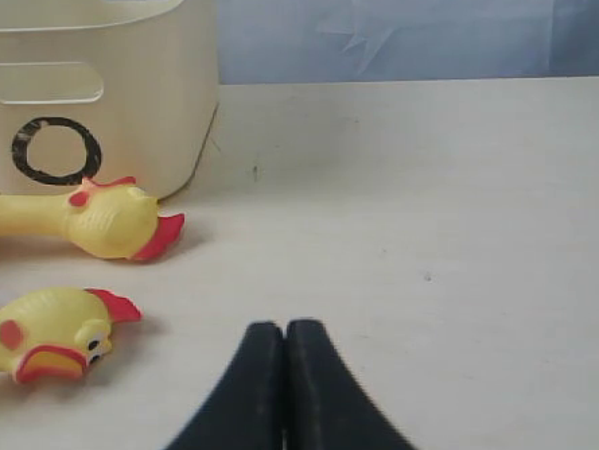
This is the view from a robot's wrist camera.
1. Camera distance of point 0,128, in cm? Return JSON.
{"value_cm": 45.8}
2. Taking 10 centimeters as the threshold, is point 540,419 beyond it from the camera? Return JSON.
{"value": true}
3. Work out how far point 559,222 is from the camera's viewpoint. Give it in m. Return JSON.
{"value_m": 0.463}
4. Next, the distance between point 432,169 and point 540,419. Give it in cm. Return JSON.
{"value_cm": 24.4}
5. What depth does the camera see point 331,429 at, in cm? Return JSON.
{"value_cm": 8.2}
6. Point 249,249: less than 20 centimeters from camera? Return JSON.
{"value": false}
